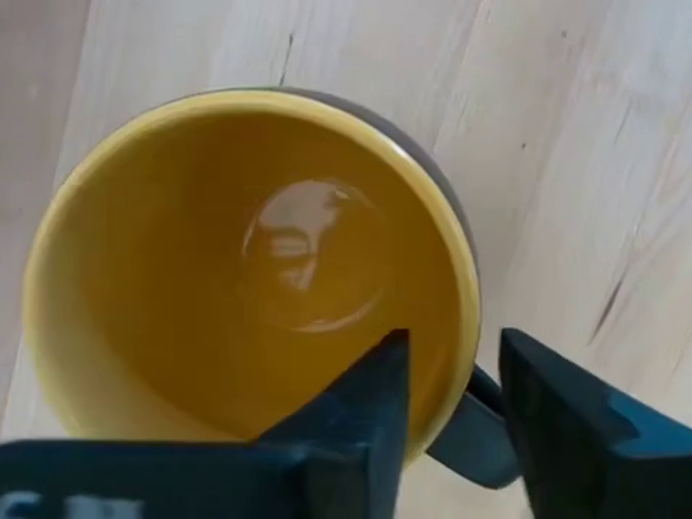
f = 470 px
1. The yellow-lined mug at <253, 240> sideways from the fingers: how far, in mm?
The TCP must translate sideways to align with the yellow-lined mug at <253, 240>, by 62 mm to the left.
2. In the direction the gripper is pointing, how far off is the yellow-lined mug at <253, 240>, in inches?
Moving straight along its axis, the tool tip reaches the level of the yellow-lined mug at <253, 240> after 2.1 in.
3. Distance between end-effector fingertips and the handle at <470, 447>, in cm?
From the fingertips, the distance to the handle at <470, 447> comes to 3.1 cm.
